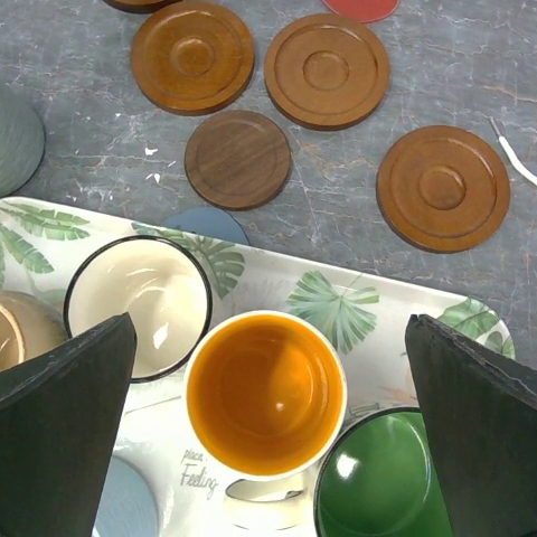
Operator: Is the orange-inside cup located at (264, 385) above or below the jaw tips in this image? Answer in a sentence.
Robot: The orange-inside cup located at (264, 385) appears below the jaw tips in the image.
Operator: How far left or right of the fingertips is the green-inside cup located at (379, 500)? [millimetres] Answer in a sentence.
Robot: Lining my fingers up with the green-inside cup located at (379, 500) takes a sideways move of 78 millimetres right.
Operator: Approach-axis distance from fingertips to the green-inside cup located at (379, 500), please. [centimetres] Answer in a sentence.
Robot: Moving straight along its axis, the tool tip reaches the level of the green-inside cup located at (379, 500) after 0.9 centimetres.
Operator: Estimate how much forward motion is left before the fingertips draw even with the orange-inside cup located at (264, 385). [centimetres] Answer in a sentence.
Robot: Looking down the gripper's axis, the fingertips are behind the orange-inside cup located at (264, 385) by 8.1 centimetres.
